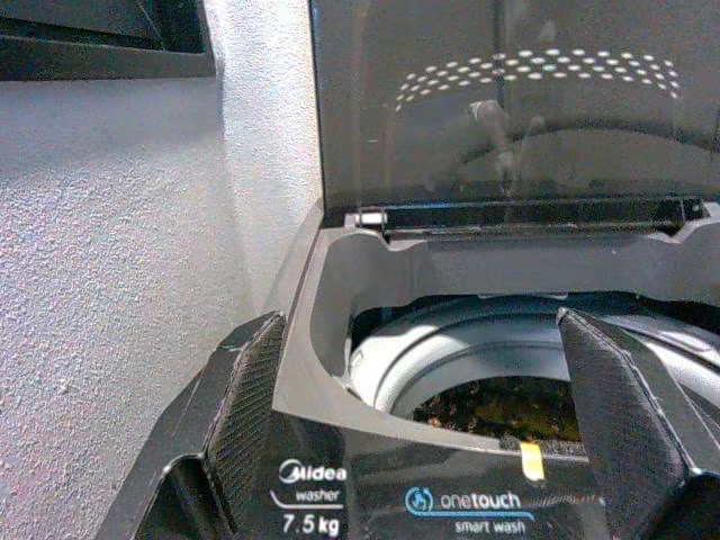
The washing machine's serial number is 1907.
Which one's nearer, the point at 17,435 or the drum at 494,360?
point at 17,435
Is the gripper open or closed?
The gripper is open.
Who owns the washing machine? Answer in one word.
Unknown
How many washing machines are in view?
There is one washing machine.
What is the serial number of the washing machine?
It is 1907.
